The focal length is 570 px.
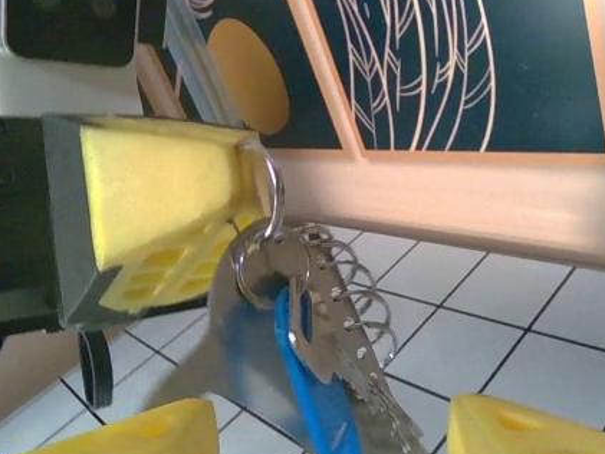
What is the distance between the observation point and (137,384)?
26.67 inches

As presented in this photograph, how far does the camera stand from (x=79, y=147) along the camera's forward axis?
0.449ft

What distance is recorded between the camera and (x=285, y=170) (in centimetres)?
89.7

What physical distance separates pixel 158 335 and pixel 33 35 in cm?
62.1

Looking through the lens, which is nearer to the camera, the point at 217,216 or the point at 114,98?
the point at 217,216

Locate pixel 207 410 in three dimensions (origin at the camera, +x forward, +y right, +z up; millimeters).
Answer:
(89, -15, -28)

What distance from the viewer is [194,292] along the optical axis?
0.16 metres

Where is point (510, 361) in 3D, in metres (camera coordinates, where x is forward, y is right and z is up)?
(0.488, 0.181, -0.117)

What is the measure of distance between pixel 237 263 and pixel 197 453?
0.06 m

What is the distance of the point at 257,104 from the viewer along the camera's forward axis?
0.85 meters

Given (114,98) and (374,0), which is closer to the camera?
(114,98)

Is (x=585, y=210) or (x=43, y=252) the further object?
(x=585, y=210)

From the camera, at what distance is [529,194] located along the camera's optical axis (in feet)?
1.92

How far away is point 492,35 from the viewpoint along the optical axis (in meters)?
0.52

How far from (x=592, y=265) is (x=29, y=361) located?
705 mm

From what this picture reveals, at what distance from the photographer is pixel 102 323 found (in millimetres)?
159

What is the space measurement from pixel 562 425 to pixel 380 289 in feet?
1.91

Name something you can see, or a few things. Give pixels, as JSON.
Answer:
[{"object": "keyring", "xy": [279, 194]}, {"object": "wire coil", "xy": [364, 299]}]
